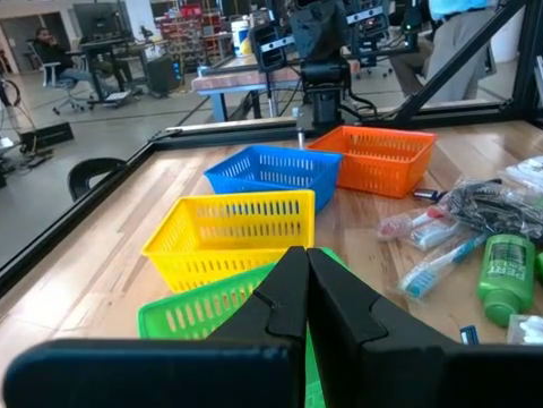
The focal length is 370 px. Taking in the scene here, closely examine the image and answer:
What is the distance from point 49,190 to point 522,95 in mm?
2935

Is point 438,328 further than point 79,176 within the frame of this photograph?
No

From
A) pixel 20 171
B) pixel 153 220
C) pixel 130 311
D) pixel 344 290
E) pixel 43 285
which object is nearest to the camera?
pixel 344 290

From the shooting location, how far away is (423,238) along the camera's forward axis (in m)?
0.361

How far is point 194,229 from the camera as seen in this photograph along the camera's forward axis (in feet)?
1.342

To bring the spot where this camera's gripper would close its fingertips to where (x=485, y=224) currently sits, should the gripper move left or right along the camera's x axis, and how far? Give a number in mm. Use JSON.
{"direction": "right", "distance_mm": 195}

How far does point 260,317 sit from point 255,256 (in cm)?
24.2

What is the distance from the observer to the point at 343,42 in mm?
499

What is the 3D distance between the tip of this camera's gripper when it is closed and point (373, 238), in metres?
0.303

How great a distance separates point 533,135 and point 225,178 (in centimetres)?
51.4

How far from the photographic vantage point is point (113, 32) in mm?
3853

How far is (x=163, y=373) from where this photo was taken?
3.4 centimetres

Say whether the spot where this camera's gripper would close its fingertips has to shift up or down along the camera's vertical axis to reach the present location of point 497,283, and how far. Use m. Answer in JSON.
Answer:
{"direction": "down", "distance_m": 0.042}

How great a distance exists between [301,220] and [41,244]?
315 millimetres

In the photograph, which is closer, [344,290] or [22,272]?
[344,290]

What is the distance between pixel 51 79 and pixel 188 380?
4822mm

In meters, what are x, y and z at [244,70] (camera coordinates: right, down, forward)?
(-0.123, -0.613, 1.693)

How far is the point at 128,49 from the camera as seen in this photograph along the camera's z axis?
397.4cm

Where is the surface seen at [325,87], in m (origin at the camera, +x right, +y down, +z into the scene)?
(0.099, -0.214, 0.677)

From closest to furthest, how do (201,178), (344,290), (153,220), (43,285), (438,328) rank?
(344,290) < (438,328) < (43,285) < (153,220) < (201,178)

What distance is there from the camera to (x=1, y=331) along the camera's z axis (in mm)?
334

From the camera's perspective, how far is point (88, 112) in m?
4.204

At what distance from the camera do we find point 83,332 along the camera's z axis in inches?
12.57

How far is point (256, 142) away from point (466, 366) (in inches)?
28.34

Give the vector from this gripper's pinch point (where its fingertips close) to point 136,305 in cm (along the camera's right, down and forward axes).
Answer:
(-13.8, 7.6, 23.5)

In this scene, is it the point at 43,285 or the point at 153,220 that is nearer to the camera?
the point at 43,285

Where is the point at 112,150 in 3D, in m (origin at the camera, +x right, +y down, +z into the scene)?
(-1.339, -0.452, 3.081)
